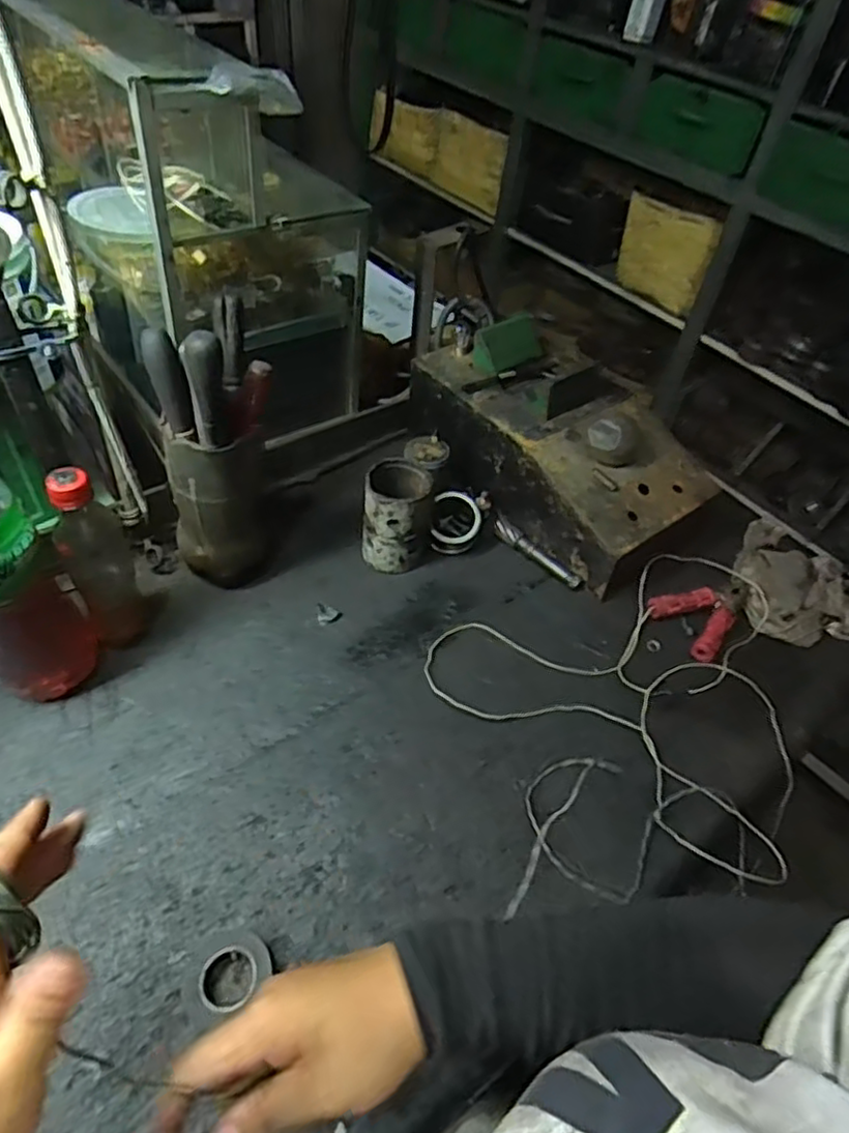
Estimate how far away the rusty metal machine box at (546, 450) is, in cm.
81.7
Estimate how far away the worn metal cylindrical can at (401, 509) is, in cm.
73.9
